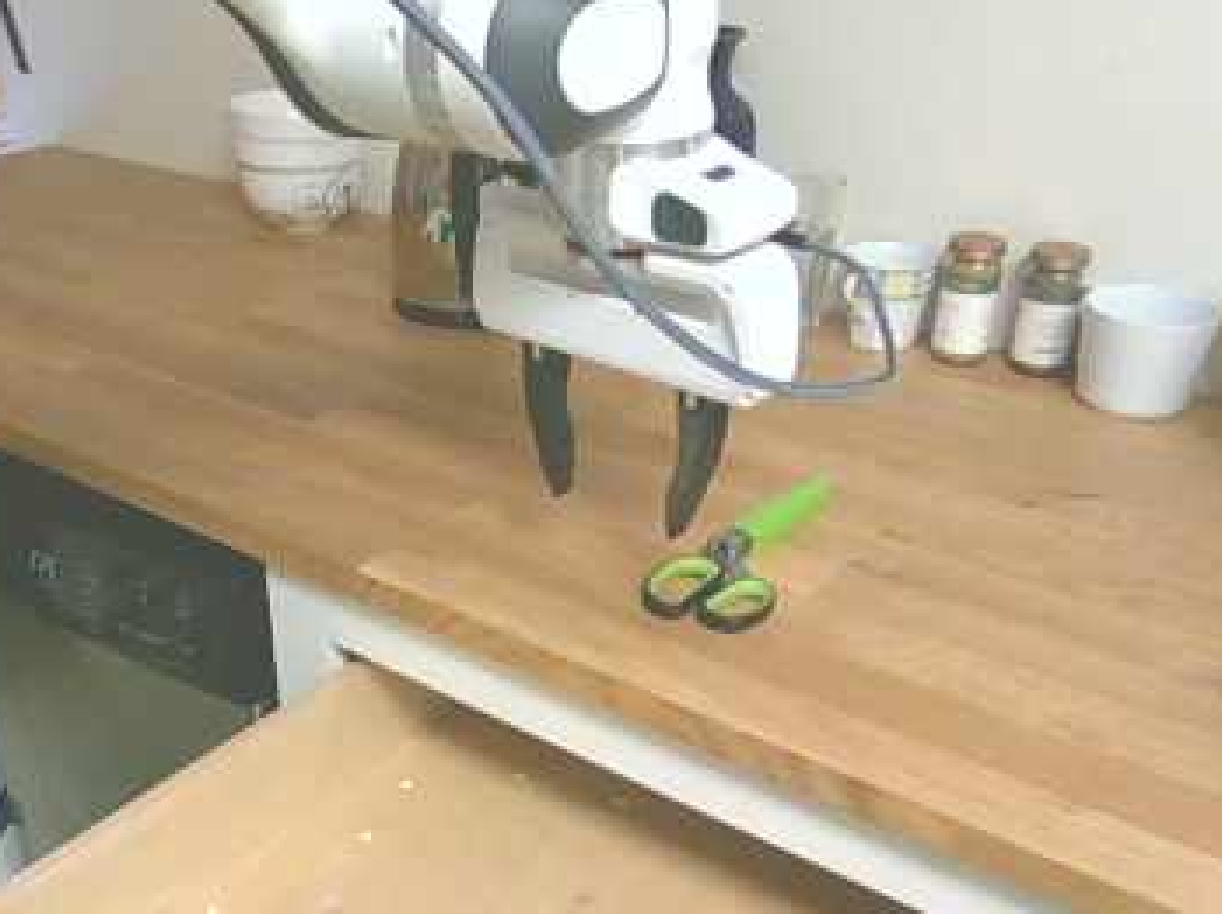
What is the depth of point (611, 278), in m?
0.70
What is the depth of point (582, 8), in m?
0.55
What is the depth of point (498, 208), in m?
0.74
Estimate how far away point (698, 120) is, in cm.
64.4
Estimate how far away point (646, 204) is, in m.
0.64
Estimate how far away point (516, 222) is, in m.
0.73
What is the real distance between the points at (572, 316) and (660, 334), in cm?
5.9
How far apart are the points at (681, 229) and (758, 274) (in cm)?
4.2
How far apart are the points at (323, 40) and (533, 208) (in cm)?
16.1
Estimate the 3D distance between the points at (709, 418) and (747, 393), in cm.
4.2
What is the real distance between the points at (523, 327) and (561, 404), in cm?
5.1
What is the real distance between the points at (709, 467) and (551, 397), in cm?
10.2
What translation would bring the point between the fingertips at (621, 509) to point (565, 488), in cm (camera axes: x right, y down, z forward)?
-3.1, -1.4, 1.9
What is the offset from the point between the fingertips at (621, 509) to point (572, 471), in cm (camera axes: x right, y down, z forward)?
-2.7, -2.5, 1.8
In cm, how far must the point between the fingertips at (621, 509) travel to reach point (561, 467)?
4.4
